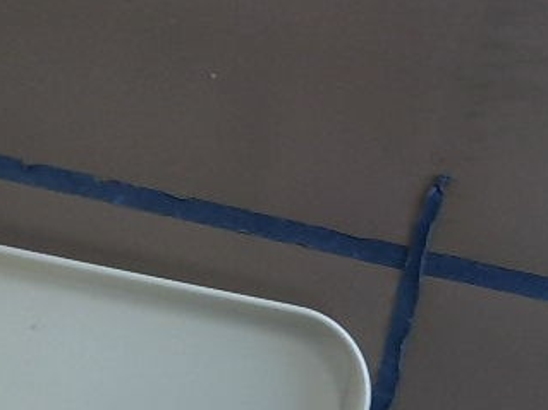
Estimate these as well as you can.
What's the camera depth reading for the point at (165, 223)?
337 mm
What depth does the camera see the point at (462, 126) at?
330 mm
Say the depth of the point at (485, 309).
320 mm
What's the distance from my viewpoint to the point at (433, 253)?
325 mm
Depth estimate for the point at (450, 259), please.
324 mm
